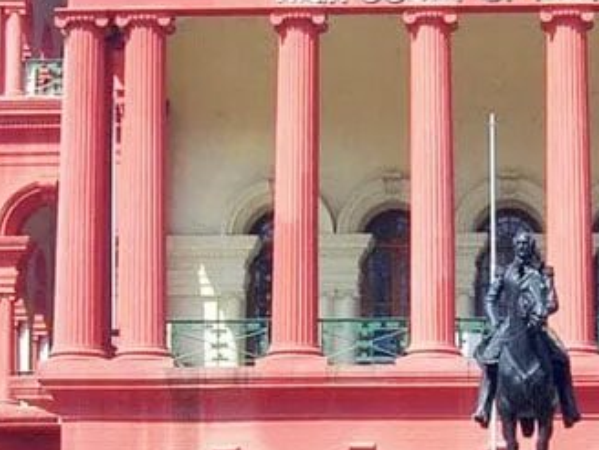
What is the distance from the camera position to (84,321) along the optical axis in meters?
52.1

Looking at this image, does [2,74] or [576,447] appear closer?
[576,447]

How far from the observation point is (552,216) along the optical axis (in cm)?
5163

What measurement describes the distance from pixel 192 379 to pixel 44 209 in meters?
11.3

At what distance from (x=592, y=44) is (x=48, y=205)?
11039 millimetres

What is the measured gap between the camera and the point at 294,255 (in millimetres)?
51797

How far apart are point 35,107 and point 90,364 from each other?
10.2 metres

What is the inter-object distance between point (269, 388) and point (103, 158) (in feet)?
15.9

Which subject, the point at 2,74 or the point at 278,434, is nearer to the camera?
the point at 278,434

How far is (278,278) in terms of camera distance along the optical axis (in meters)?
51.9

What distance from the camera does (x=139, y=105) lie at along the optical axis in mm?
52419

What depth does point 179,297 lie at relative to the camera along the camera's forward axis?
58156mm

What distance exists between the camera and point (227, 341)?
184 ft

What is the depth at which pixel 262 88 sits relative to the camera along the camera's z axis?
58921 mm

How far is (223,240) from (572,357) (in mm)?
9336

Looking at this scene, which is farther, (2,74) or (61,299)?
(2,74)

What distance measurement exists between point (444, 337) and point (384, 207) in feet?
23.6

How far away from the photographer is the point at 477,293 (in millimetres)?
57888

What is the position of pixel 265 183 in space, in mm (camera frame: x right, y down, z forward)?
(-615, -750, 58325)

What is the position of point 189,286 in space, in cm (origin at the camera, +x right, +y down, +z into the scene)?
(-200, 111, 5827)

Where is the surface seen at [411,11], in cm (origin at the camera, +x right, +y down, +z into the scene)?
(184, -349, 5231)
